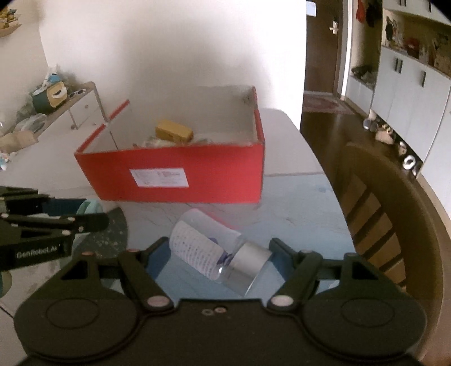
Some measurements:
**Question:** The silver cap near (x=249, y=263): how wide?
A. 1.1 in
B. 3.7 in
C. 2.0 in
D. 0.6 in
**Answer:** D

**Question:** So how far away from us is the sharpener near (x=90, y=207) in this picture?
A. 4.1 in
B. 12.1 in
C. 7.1 in
**Answer:** C

**Question:** I'd like the distance from the camera to the yellow block near (x=173, y=132).
A. 9.7 in
B. 22.9 in
C. 14.9 in
**Answer:** C

